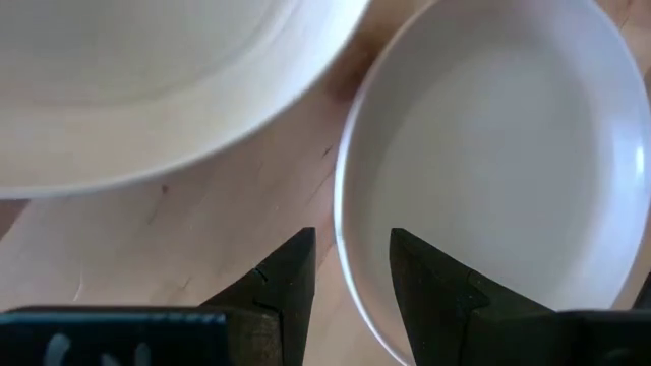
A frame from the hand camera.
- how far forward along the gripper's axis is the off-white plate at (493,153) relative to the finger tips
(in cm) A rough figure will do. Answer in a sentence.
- The approach-axis offset between the TCP and the off-white plate at (493,153) is 7 centimetres.
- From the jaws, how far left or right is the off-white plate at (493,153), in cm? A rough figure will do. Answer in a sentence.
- The left/right displacement of the off-white plate at (493,153) relative to the tool tip is 7 centimetres to the right.
